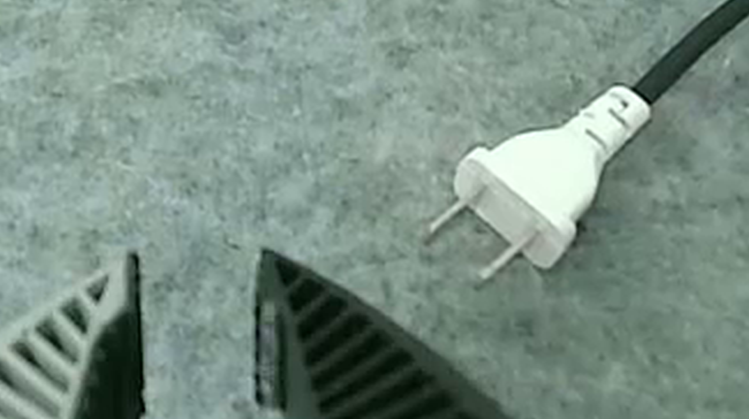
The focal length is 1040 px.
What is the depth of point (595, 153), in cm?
19.4
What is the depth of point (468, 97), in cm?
21.5
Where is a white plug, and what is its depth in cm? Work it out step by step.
Pixel: (528, 185)
Edges: (497, 147), (589, 204)
Size in the image = √((589 - 497)² + (204 - 147)²) = 108 px
Real size ≈ 1.9 cm
Depth = focal length × real size / size in the image = 1040 × 1.9 / 108 = 18.3 cm
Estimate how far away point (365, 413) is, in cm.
10.0
